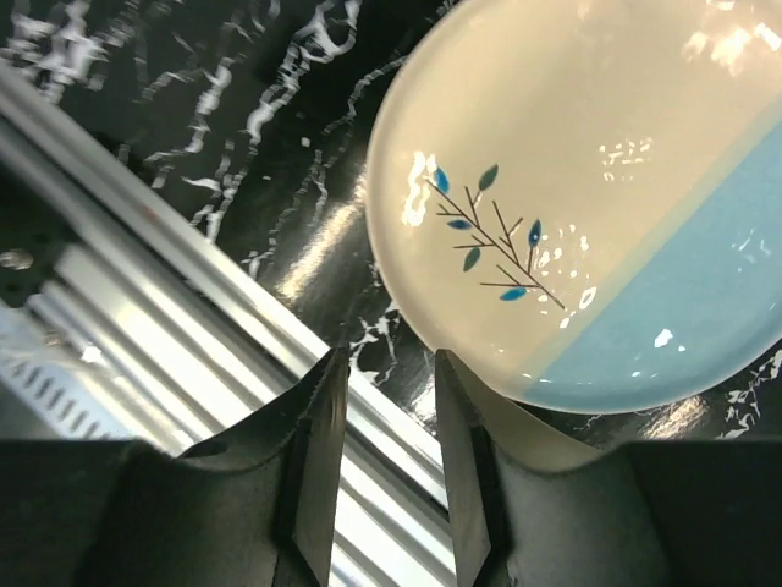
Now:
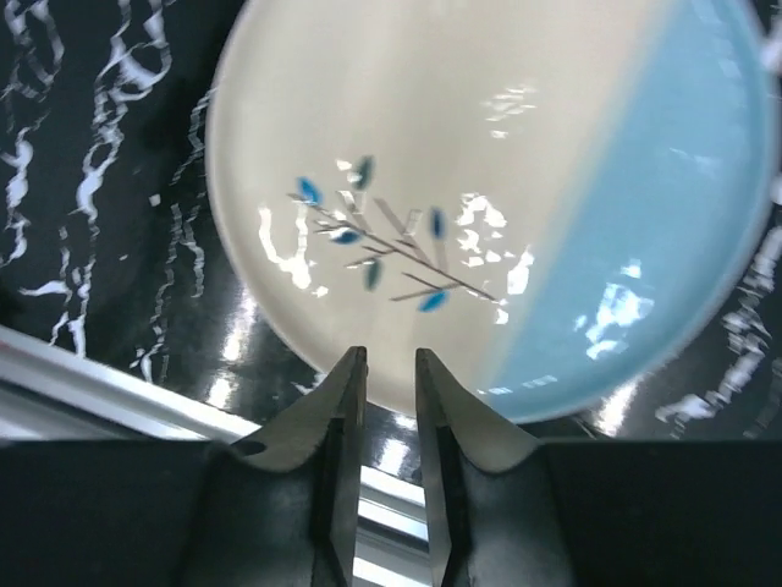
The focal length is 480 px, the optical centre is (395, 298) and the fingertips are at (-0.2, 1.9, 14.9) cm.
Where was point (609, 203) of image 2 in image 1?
[682, 257]
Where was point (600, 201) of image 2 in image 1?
[675, 253]
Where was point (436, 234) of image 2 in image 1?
[533, 242]
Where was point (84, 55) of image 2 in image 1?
[292, 13]
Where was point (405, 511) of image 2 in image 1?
[424, 467]
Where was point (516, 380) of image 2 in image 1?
[560, 376]
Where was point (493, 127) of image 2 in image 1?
[606, 170]
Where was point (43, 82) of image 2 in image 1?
[255, 25]
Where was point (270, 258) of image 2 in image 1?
[394, 220]
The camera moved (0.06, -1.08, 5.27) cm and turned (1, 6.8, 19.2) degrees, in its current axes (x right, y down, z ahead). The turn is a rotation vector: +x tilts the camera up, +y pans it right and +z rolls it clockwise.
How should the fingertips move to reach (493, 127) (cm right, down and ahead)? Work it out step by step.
In image 1: (606, 170)
Lens distortion: small
Without the rotation = (606, 170) rotated by (-1, -6.8, -19.2) degrees = (492, 133)
Parallax in y = 133 − 127 = 6 px, too small to triangulate
Estimated depth ≈ 18.4 cm
Right of the camera = (x − centre x) × depth / focal length = (493 − 395) × 18.4 / 480 = 3.8 cm
Down from the camera = (y − centre y) × depth / focal length = (127 − 298) × 18.4 / 480 = -6.6 cm
From the fingertips = (right, down, depth) − fingertips = (3.8, -6.6, 18.4) − (-0.2, 1.9, 14.9) = (4.0, -8.5, 3.5) cm
If I closed now, would that point be between the fingertips? no
